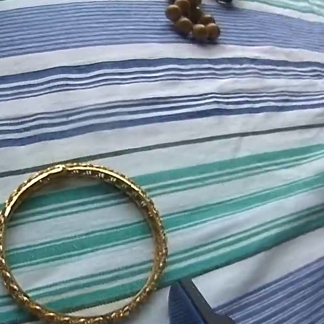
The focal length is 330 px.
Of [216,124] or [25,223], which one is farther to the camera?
[216,124]

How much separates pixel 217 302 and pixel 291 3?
1.081 feet

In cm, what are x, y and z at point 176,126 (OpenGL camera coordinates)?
(0.8, 1.8, -16.7)

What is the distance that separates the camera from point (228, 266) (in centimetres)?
13.6

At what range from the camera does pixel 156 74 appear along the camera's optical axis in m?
0.184

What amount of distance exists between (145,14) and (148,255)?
0.168 meters

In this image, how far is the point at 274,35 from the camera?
25.7cm

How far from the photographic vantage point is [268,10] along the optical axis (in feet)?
0.941

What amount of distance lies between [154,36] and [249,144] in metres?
0.091

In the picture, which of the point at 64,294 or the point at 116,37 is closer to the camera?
the point at 64,294

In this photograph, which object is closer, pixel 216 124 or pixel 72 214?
pixel 72 214

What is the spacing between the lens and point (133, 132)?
0.157m

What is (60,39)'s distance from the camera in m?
0.180

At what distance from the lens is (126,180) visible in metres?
0.138

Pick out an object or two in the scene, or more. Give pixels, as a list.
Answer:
- gold bangle [81, 247]

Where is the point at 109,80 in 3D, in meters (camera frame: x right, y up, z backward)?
(-0.027, 0.044, -0.171)

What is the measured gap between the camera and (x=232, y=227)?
0.146m

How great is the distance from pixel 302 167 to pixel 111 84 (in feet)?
0.390
